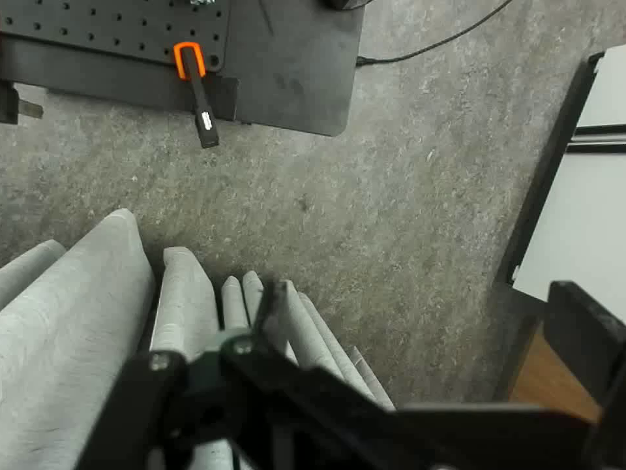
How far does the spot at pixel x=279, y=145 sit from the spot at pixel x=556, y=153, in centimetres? 102 cm
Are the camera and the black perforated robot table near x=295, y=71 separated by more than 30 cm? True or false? true
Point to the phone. I can't find the phone in this picture.
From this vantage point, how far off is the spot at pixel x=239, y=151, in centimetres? 151 cm
